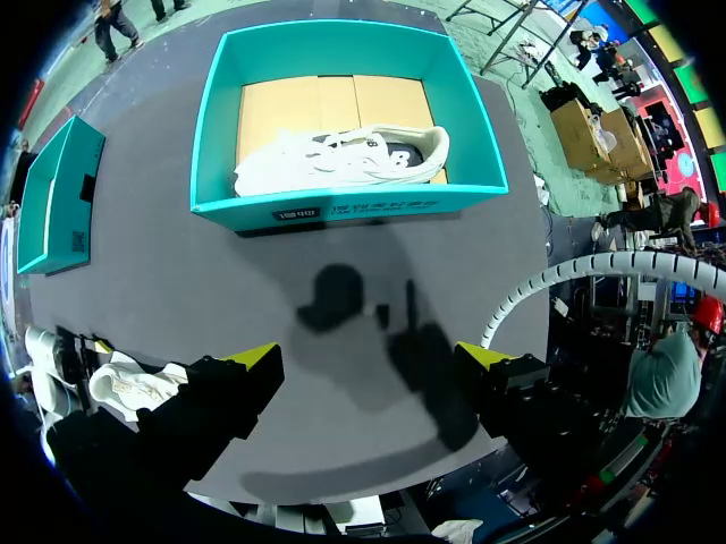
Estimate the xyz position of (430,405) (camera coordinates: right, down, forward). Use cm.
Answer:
(11.7, 27.1, 38.1)

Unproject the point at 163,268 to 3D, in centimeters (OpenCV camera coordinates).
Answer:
(-33.9, 1.2, 29.3)

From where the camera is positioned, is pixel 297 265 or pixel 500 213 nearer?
pixel 297 265

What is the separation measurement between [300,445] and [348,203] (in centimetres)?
41.9

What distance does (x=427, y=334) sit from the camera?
1.252 ft

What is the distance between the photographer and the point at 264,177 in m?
0.263

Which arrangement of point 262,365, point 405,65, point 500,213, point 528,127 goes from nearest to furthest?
point 262,365 < point 405,65 < point 500,213 < point 528,127

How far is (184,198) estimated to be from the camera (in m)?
0.303

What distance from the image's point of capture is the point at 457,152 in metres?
0.342

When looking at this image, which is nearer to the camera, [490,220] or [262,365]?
[262,365]

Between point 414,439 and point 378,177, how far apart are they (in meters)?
0.469

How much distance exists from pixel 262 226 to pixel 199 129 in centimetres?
16.2

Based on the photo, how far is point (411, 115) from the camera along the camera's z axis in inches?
14.91

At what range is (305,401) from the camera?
1.104ft

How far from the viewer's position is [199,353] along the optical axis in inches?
11.90

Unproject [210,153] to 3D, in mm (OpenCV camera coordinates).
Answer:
(-186, -127, 218)

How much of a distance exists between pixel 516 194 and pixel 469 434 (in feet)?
1.789

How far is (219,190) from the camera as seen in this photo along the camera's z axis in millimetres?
254

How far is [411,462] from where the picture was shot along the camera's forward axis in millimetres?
370

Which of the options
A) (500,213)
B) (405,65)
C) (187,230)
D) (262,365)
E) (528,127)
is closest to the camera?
(262,365)

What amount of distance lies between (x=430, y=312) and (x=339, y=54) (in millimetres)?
470

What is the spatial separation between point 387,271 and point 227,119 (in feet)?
1.123

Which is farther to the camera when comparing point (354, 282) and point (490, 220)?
point (490, 220)
